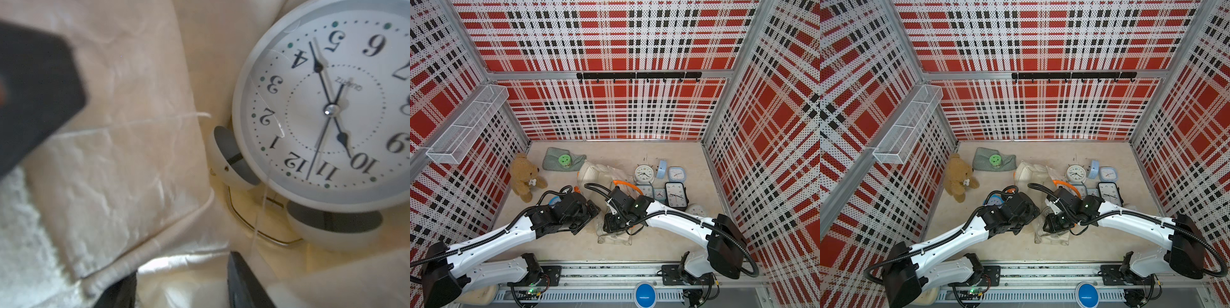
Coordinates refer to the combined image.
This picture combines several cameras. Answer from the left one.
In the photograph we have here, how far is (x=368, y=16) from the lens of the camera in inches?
4.87

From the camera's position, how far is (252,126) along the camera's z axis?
6.22 inches

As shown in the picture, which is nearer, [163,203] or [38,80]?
[38,80]

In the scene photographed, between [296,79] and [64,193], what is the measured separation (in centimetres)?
14.2

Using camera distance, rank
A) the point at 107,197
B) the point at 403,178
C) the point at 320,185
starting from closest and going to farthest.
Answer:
the point at 107,197 < the point at 403,178 < the point at 320,185

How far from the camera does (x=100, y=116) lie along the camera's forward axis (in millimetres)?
63

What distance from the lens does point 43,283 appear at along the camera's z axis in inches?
2.27

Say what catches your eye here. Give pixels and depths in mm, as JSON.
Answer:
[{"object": "blurred dark grey wedge", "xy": [37, 84], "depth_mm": 44}, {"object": "clock", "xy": [348, 101], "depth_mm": 136}]

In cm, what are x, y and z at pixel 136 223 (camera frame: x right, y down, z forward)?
(-2.4, 2.2, 7.1)

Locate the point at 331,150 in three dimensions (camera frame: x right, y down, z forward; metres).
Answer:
(0.077, -0.002, 0.144)

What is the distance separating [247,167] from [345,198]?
0.060 meters

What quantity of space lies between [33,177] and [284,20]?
149 mm

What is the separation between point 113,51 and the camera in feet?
0.208

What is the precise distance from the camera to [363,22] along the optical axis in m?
0.125

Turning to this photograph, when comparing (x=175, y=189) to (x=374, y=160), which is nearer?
(x=175, y=189)

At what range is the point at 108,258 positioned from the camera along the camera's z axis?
0.218ft

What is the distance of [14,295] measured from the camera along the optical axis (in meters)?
0.056

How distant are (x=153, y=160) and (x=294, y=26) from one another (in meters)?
0.119
